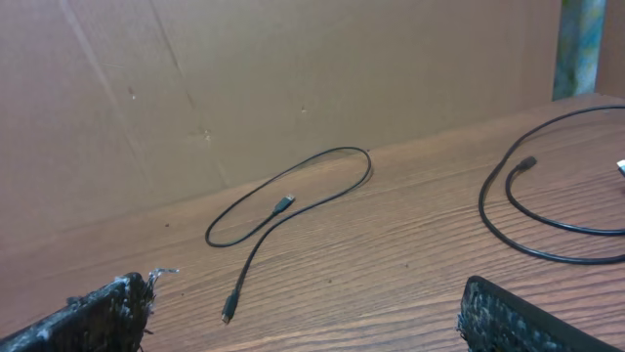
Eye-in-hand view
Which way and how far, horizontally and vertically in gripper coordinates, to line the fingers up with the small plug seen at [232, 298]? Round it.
Left 3 inches; down 8 inches.
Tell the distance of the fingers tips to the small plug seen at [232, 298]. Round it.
Around 12 inches.
